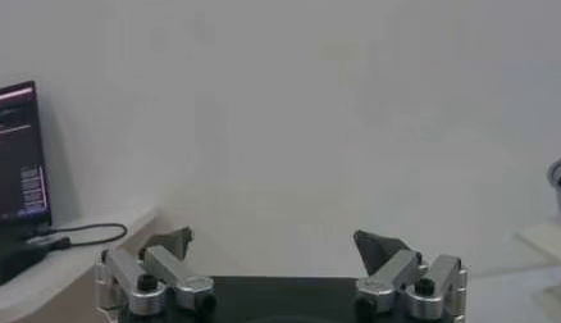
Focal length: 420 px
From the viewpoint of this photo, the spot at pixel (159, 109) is 0.698 m away.
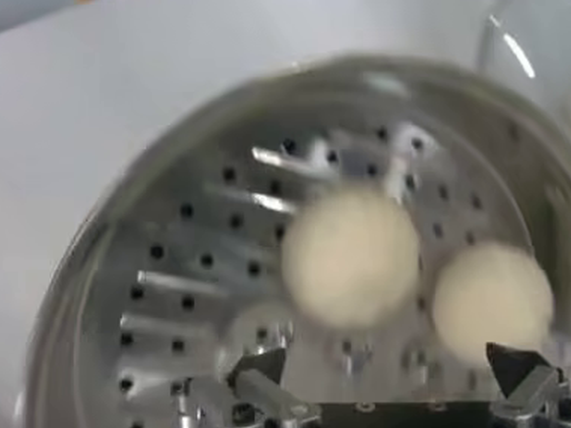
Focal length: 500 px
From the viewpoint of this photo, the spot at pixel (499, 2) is 0.461 m away.
